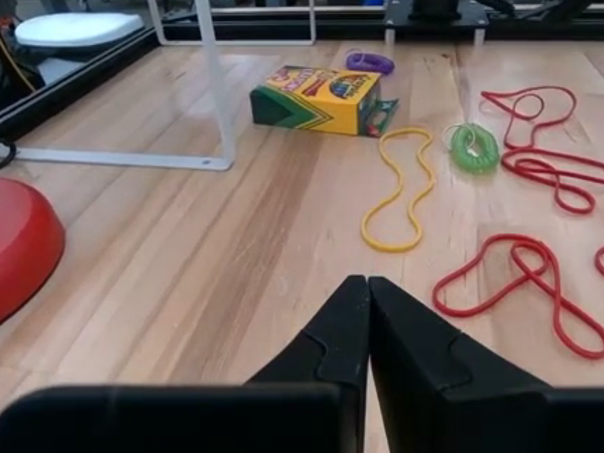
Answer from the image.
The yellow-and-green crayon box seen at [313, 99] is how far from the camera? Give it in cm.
About 36.9 centimeters.
